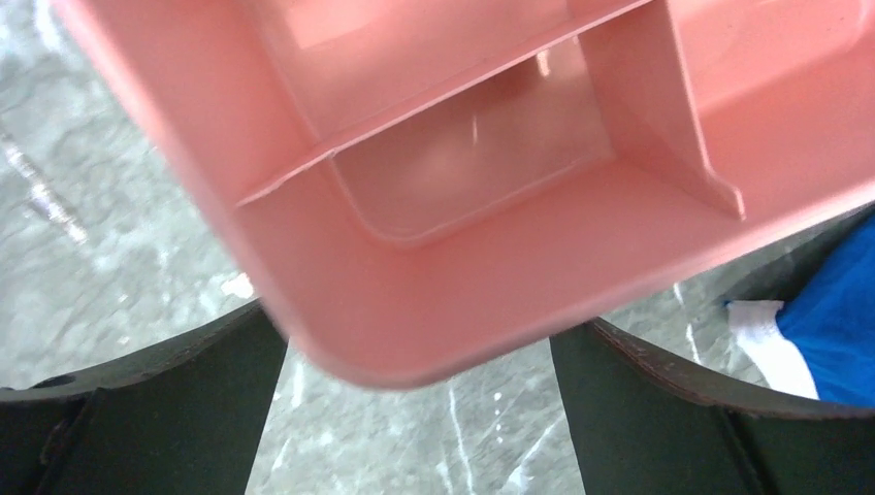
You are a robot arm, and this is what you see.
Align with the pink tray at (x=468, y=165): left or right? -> Right
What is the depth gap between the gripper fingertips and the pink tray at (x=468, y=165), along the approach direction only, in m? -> 0.060m
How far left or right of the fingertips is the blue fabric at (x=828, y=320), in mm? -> 169mm to the right
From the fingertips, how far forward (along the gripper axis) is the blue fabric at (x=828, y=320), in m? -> 0.014m
